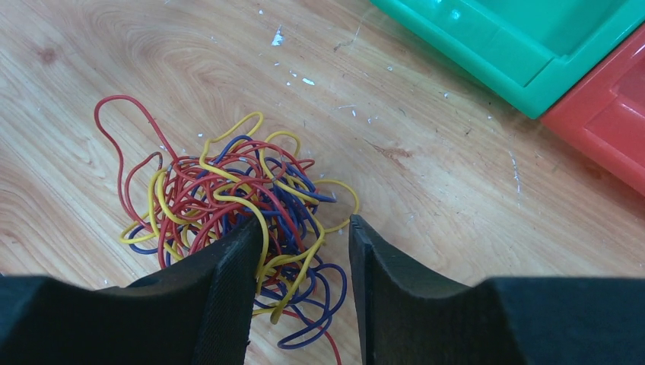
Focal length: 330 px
The distance between the lens and the spot at pixel [274, 155] is twenty centimetres.
Straight-line distance, the spot at pixel [511, 155] to the spot at pixel [213, 214]: seventeen centimetres.
The actual distance between the spot at pixel [217, 305] and the spot at pixel [376, 42] is close to twenty centimetres.
In this photo, of the spot at pixel [213, 214] and the spot at pixel [376, 42], the one closer to the camera is the spot at pixel [213, 214].
The spot at pixel [317, 107] sits twenty-one centimetres from the camera.
The camera is separated from the spot at pixel [217, 305] by eight centimetres.
